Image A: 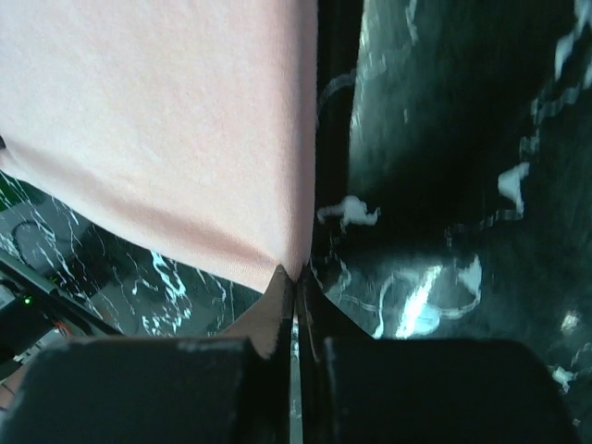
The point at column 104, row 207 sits 188 mm from the camera.
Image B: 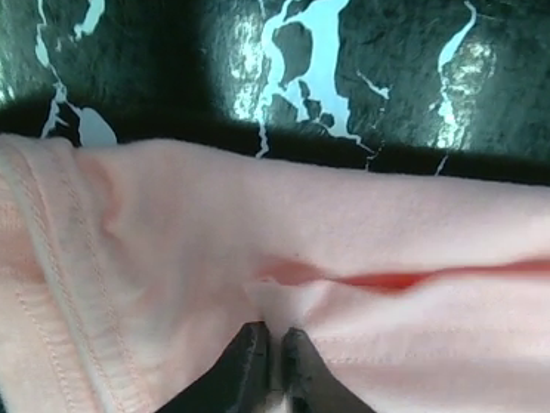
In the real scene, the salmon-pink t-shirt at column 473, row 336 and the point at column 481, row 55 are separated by 80 mm, point to point.
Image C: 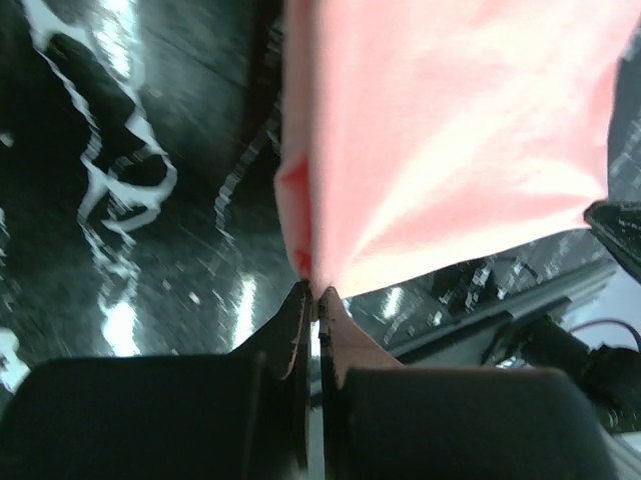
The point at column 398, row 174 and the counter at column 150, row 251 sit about 105 mm from each other.
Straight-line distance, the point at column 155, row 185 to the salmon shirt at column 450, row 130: 131 mm.
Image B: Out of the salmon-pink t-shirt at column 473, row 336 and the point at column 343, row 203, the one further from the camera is the salmon-pink t-shirt at column 473, row 336.
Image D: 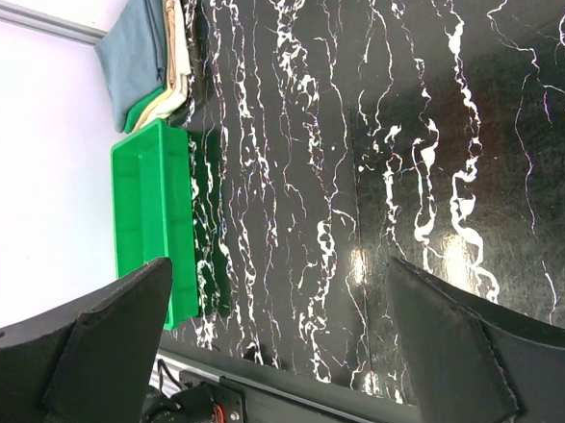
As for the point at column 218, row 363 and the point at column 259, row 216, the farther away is the point at column 218, row 363.
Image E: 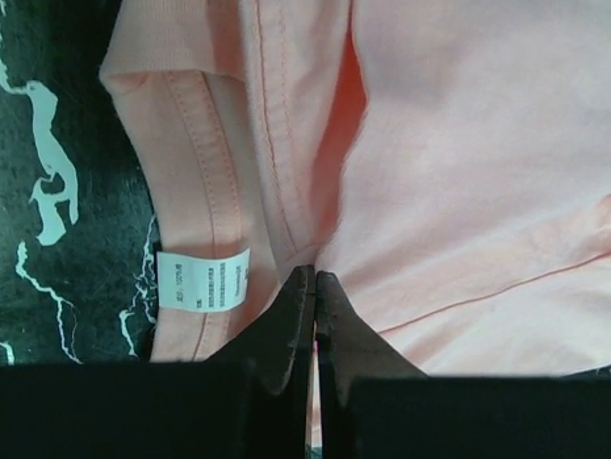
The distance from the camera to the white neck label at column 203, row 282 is 185 mm.
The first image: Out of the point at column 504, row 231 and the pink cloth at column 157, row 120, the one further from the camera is the pink cloth at column 157, row 120.
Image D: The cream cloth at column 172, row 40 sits 699 mm from the camera.
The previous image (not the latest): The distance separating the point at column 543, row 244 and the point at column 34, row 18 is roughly 968 mm.
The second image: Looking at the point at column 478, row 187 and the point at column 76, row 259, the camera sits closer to the point at column 76, row 259.
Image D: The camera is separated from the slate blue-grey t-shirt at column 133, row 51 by 724 mm.
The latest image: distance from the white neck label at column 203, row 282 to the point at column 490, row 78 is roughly 126 mm
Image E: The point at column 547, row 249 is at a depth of 264 mm.
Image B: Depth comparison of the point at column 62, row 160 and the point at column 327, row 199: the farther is the point at column 327, row 199.
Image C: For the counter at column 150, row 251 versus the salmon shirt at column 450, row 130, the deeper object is the salmon shirt.
